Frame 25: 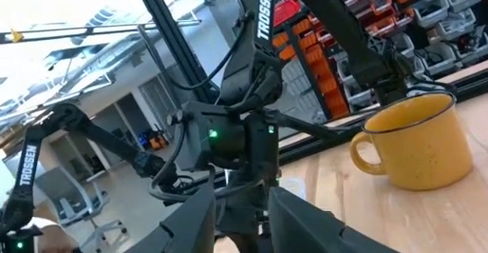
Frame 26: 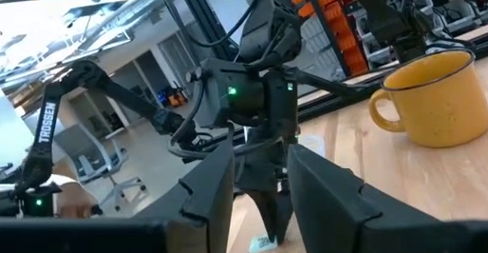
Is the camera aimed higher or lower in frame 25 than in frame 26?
higher
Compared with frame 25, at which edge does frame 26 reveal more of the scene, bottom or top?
bottom
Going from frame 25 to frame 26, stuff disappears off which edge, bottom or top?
top
